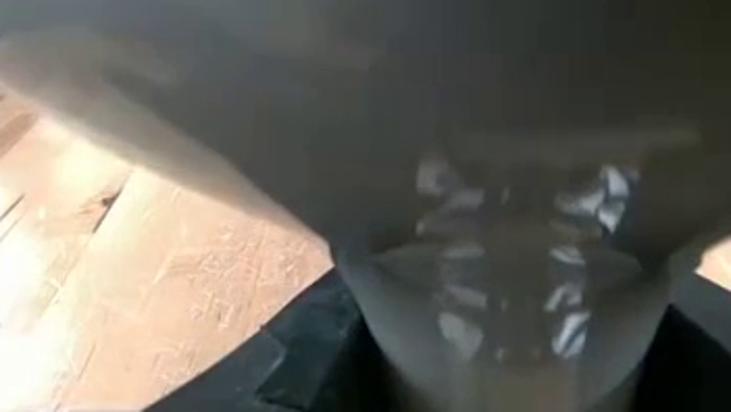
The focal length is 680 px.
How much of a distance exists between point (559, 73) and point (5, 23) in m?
0.040

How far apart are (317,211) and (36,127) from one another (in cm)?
40.8

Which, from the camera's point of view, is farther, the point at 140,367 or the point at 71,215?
the point at 71,215

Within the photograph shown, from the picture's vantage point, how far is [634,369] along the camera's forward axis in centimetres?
7.2

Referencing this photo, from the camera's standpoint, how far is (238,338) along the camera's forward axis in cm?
24.7

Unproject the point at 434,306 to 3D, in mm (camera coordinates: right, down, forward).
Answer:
(7, 10, 66)

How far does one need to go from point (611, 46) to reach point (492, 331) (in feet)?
0.106

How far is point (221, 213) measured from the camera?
31.6cm

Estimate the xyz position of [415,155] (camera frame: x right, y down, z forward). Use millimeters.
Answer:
(4, -4, 52)

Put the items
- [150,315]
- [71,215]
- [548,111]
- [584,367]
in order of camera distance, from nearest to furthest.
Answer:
[548,111], [584,367], [150,315], [71,215]

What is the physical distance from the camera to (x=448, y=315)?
0.065 meters

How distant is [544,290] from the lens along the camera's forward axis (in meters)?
0.061

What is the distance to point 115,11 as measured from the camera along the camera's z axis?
0.154 ft

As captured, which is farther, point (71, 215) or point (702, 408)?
point (71, 215)

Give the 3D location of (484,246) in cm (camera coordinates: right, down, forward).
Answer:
(1.1, 0.4, 5.9)

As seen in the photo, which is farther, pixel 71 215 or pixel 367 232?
pixel 71 215

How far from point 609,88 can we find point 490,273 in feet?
0.075

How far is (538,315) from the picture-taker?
0.063m

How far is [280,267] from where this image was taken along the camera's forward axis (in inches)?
10.95

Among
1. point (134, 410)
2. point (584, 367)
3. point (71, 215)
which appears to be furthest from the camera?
point (71, 215)

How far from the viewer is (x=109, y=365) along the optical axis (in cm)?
24.6

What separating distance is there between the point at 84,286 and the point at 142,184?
77mm
